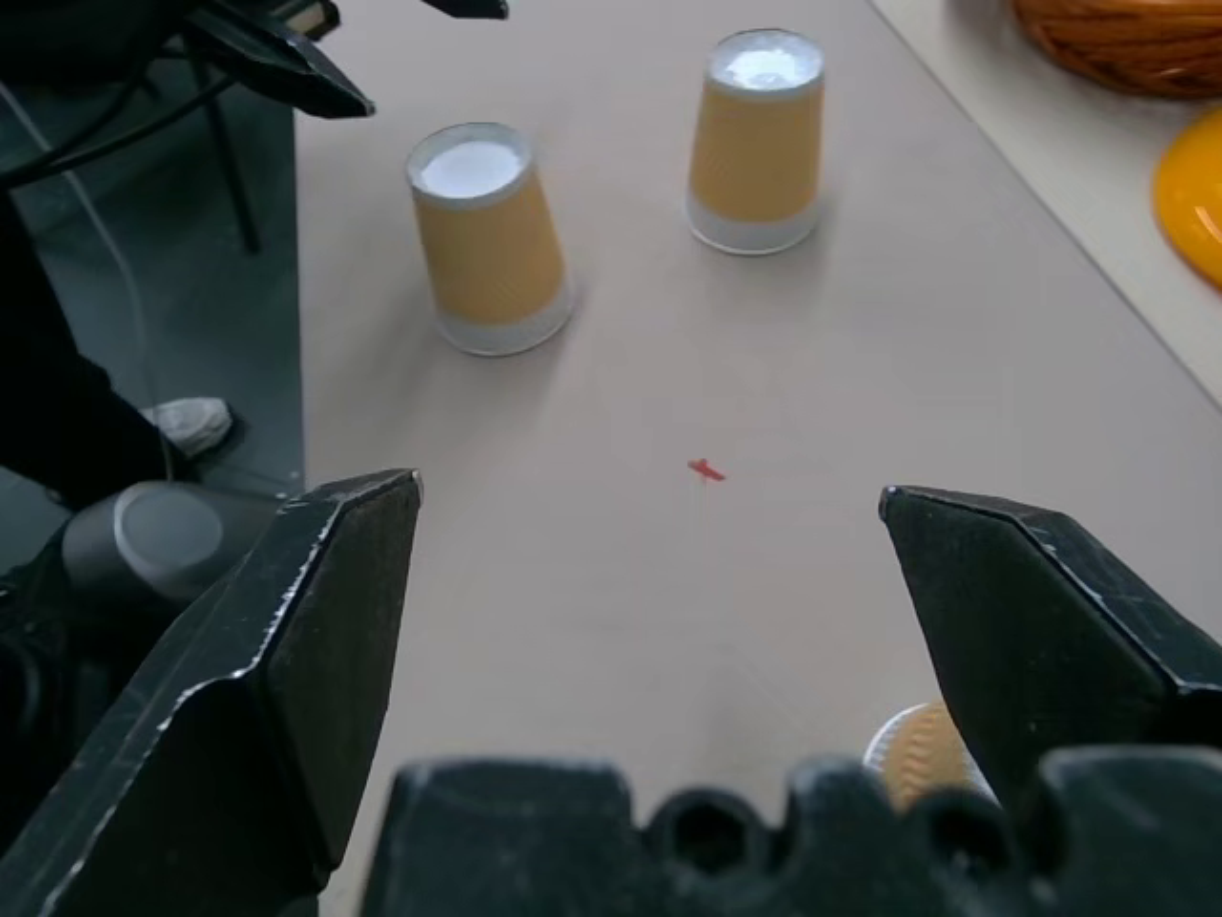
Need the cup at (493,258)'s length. about 10.1cm
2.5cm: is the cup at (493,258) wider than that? yes
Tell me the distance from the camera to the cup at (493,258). about 32.5cm
